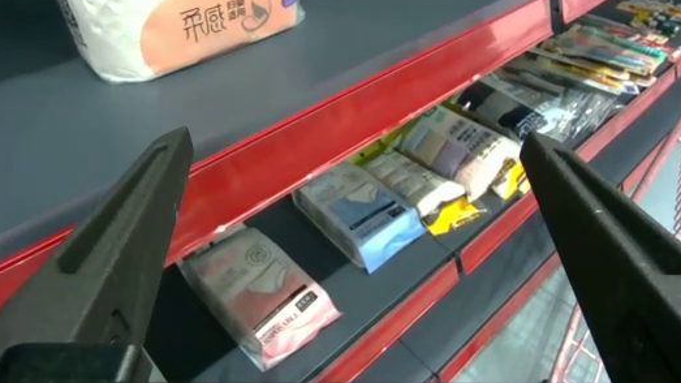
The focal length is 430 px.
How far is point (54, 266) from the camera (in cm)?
7.9
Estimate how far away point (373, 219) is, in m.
0.67
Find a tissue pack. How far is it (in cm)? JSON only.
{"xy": [358, 212], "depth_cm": 68.3}
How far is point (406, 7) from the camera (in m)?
0.35
